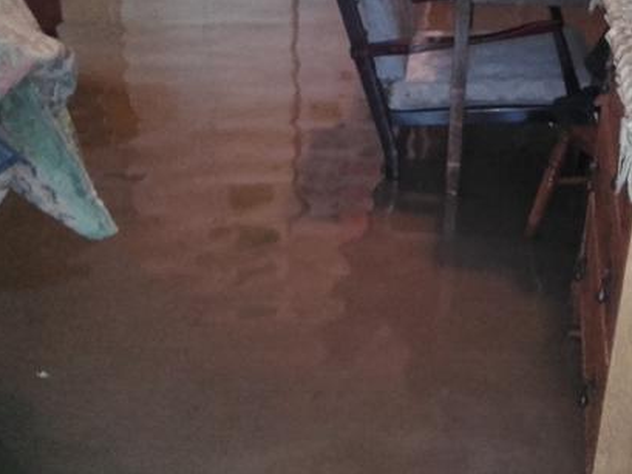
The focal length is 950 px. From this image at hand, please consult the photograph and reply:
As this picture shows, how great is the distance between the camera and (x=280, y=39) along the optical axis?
4.30 m

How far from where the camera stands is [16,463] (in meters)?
1.87

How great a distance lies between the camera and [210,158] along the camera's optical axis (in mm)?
3114

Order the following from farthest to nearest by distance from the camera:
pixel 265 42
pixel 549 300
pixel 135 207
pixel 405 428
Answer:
pixel 265 42
pixel 135 207
pixel 549 300
pixel 405 428

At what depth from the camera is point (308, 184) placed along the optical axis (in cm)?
295

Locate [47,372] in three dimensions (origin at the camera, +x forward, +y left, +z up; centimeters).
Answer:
(212, 58, -29)

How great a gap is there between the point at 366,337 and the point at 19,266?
0.95 m

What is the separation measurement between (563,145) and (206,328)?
3.45ft

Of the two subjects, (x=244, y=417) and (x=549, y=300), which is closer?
(x=244, y=417)

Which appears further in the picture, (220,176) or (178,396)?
(220,176)

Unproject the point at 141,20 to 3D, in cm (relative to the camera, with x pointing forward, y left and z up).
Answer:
(458, 83, 103)

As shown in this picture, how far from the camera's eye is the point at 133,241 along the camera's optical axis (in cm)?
263

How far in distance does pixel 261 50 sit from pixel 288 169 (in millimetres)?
1265

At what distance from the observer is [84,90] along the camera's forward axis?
370 centimetres

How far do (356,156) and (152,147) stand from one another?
2.23ft

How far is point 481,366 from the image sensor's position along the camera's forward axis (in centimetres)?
210

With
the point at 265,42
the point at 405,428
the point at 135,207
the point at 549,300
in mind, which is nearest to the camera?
the point at 405,428

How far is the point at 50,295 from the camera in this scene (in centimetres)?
239

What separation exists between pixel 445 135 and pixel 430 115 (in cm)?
53

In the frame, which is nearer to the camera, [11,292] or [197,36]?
[11,292]

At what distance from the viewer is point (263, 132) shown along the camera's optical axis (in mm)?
3310

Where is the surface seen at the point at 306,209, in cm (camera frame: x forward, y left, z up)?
(280, 3, 8)

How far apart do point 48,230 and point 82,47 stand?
174cm
